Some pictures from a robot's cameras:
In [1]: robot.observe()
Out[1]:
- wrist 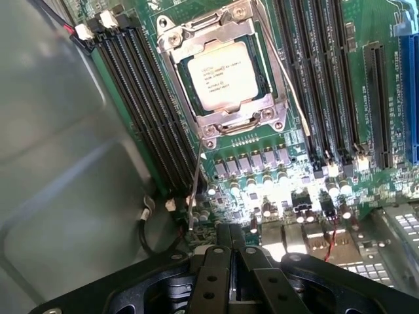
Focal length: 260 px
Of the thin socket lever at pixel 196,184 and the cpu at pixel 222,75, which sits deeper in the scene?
The thin socket lever is deeper.
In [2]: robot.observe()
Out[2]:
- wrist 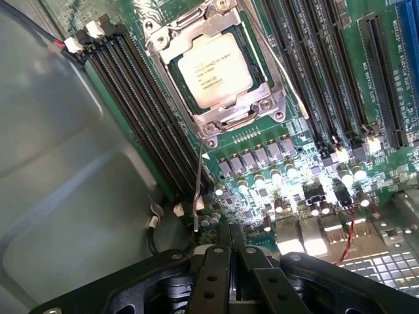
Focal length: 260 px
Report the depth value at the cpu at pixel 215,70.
Its depth is about 175 mm.
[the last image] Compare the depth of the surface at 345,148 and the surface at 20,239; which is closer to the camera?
Going with the surface at 20,239.
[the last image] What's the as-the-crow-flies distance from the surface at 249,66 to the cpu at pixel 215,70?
Best guess: 24 mm.
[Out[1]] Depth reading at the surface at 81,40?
I'd estimate 178 mm.
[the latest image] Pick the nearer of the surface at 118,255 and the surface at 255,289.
The surface at 255,289 is closest.
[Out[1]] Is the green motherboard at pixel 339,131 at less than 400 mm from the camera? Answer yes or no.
Yes.
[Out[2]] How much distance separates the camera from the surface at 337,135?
Depth: 185 mm.
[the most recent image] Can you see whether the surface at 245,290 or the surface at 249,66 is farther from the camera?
I think the surface at 249,66.
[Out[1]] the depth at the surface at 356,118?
Somewhere near 184 mm.
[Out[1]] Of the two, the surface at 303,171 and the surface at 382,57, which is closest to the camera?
The surface at 382,57 is closer to the camera.
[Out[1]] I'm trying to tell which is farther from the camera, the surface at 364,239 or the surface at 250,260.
My answer is the surface at 364,239.
